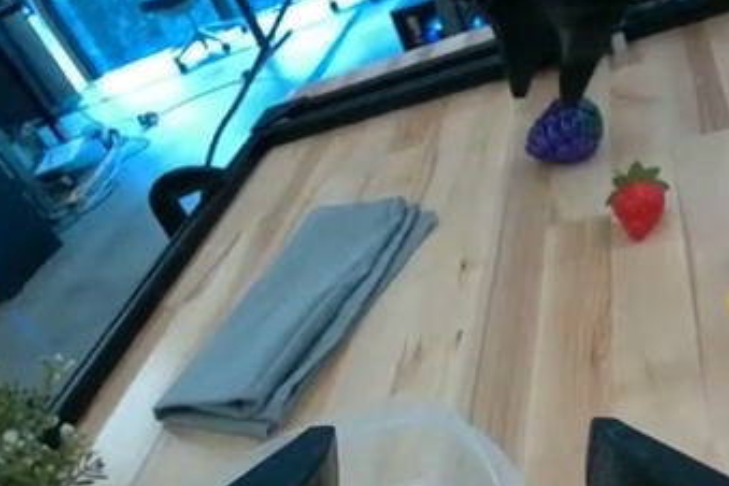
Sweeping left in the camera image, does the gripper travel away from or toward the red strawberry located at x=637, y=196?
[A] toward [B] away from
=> [B] away from
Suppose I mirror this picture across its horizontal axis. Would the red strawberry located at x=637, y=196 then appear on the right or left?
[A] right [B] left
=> [A] right
